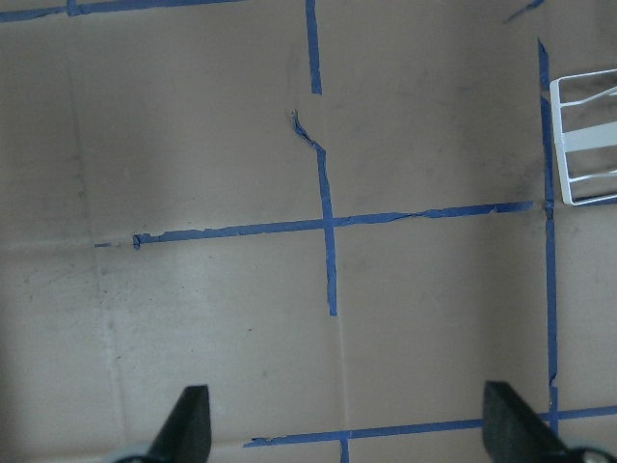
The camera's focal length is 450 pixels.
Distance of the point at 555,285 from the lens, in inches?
19.1 inches
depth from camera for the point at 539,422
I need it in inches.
4.6 inches
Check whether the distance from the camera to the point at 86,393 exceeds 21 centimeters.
Yes
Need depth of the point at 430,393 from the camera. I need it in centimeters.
49.5 centimeters
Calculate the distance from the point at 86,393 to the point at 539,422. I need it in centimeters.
50.1 centimeters
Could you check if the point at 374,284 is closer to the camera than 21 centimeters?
No
